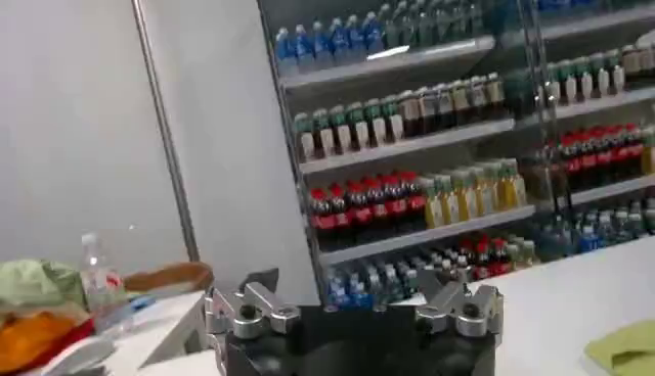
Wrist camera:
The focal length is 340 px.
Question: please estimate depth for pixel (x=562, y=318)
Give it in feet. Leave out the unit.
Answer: 1.4

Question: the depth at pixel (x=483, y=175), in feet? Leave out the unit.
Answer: 4.4

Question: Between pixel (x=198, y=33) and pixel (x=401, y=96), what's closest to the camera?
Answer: pixel (x=401, y=96)

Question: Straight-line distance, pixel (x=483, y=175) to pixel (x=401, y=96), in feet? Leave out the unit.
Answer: 1.5

